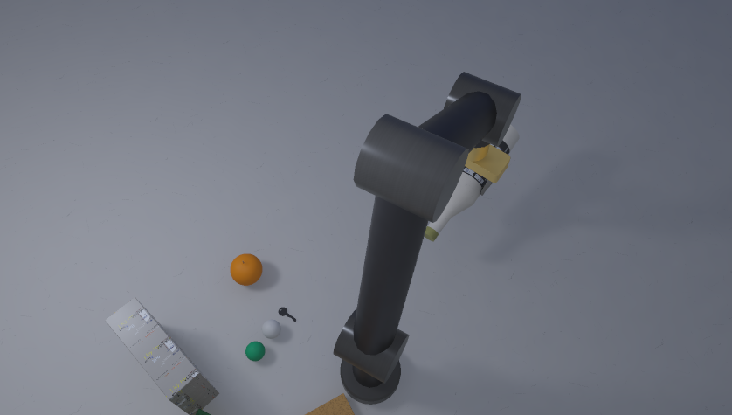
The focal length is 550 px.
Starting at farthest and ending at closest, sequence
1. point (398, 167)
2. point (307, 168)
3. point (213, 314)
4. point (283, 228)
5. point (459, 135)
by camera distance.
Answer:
point (307, 168) → point (283, 228) → point (213, 314) → point (459, 135) → point (398, 167)

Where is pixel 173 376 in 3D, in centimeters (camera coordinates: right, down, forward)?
(-33.8, 29.7, 97.1)

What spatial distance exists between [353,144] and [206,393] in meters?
0.696

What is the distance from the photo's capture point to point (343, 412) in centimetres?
107.0

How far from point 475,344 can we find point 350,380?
0.903ft

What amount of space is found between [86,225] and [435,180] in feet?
3.390

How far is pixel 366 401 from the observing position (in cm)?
107.5

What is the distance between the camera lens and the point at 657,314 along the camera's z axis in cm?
119.8

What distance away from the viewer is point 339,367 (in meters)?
1.137

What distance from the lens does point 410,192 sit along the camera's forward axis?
1.951 ft

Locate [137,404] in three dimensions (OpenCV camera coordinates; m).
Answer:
(-0.453, 0.390, 1.098)

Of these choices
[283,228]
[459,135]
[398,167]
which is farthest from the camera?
[283,228]

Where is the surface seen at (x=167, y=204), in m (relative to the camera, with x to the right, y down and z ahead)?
(-0.481, -0.009, 1.339)

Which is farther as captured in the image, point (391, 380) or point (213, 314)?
point (213, 314)

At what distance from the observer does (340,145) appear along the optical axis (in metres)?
1.432

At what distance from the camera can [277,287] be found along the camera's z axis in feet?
4.026

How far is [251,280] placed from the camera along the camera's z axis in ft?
3.912

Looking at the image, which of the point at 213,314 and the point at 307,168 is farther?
the point at 307,168

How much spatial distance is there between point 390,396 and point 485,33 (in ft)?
3.579

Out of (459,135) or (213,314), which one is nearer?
(459,135)

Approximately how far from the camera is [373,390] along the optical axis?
3.539 feet

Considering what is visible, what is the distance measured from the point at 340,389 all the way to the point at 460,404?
242 mm

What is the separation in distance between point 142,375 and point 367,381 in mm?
465
